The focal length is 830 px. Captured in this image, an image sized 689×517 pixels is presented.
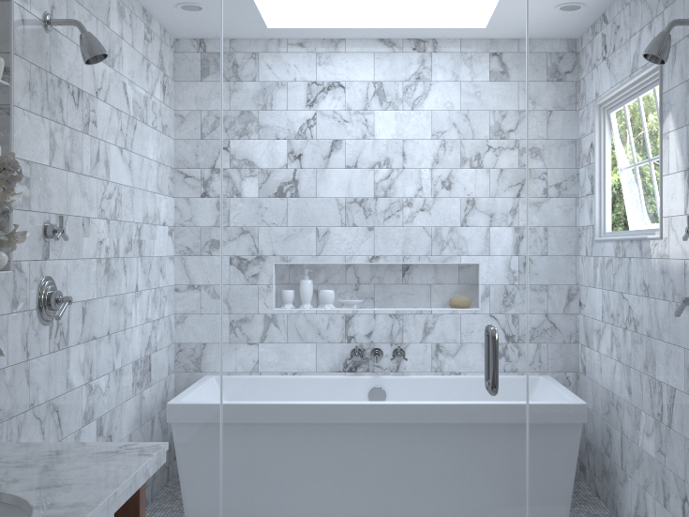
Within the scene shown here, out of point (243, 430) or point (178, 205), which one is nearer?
point (243, 430)

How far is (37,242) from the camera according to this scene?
5.34 meters

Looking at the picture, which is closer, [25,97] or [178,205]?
[25,97]

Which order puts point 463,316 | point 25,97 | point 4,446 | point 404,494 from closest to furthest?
point 4,446 → point 404,494 → point 25,97 → point 463,316

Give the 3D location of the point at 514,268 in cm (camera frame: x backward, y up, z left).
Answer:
(-647, -8, -133)

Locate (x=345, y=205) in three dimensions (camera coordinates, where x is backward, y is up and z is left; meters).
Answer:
(-6.68, 0.43, -0.01)

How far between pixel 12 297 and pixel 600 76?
4798mm

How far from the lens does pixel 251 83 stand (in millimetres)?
7212

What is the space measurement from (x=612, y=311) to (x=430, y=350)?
4.40 feet

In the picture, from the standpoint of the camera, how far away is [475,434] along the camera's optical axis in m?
5.27

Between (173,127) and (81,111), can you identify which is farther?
(173,127)

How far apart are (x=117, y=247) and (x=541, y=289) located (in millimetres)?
3186

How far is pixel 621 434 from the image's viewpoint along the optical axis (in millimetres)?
5462

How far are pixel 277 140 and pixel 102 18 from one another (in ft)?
5.43

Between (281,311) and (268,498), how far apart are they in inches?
62.3

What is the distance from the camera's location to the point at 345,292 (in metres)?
6.47

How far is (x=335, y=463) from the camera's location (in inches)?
205

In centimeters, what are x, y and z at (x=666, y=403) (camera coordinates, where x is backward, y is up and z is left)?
(-507, -90, -199)

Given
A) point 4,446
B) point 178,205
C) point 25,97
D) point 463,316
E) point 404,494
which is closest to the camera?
point 4,446

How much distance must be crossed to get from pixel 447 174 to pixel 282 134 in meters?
1.43

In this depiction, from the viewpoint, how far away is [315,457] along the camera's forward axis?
5234 millimetres

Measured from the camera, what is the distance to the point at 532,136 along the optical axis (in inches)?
274

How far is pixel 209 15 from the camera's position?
7100mm
